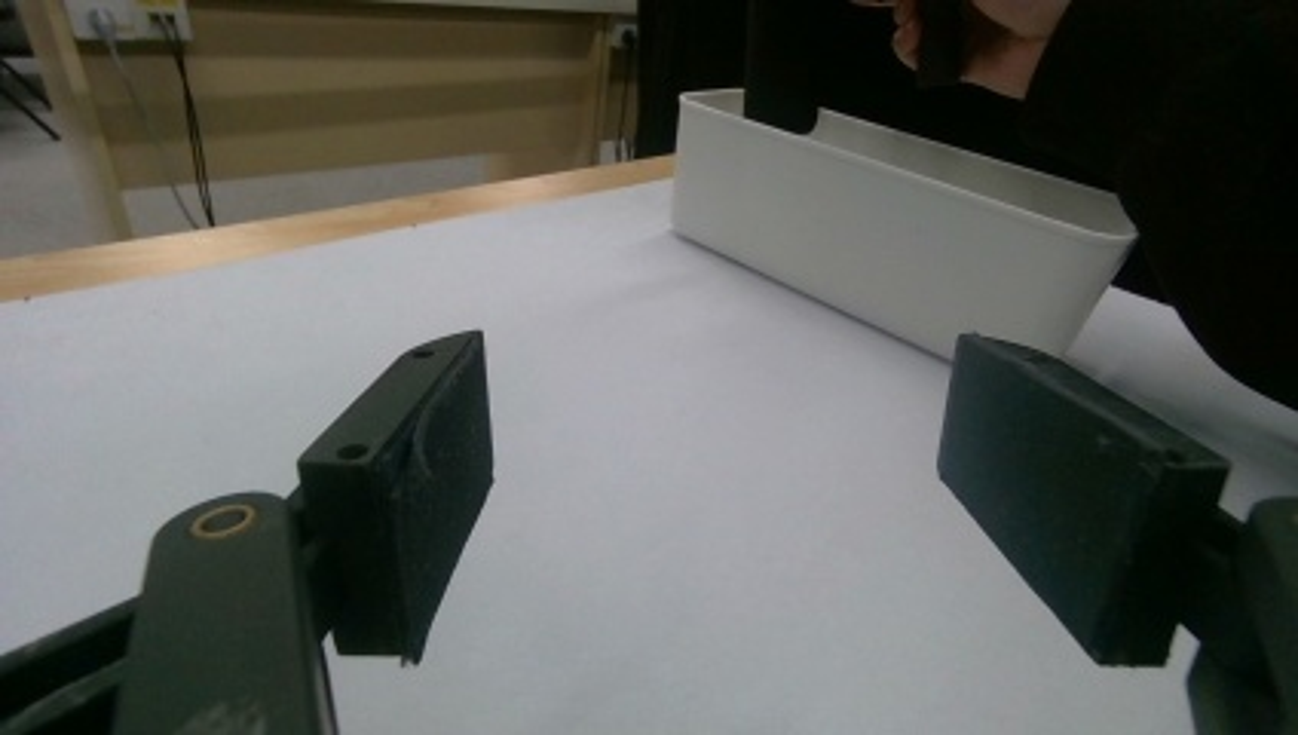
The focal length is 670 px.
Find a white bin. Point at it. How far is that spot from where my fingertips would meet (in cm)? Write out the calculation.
Where the fingertips would meet: at (707, 379), depth ≈ 11.2 cm
White bin: at (947, 243), depth ≈ 35.2 cm
Ahead = object depth - fingertip depth = 35.2 - 11.2 = 24.0 cm
Right of the fingertips ≈ 14.9 cm
Down from the fingertips ≈ -6.8 cm
Distance = sqrt(ahead^2 + right^2 + down^2) = sqrt(24.0^2 + 14.9^2 + (-6.8)^2) = 29.1 cm
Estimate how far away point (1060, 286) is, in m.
0.32
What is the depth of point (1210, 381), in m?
0.40
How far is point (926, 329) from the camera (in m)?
0.38
